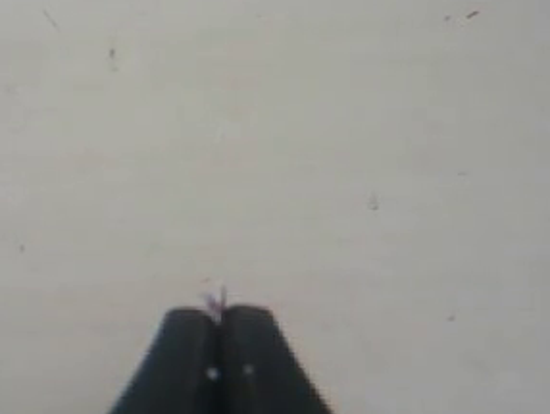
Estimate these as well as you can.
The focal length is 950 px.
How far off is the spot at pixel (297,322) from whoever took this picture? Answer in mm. 358 mm
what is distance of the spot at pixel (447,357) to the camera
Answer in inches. 13.5 in
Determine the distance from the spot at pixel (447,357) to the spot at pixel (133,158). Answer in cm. 17.4 cm
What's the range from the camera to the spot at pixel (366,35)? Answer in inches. 20.0 in
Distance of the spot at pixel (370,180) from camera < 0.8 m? yes
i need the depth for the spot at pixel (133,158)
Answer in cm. 43.7 cm
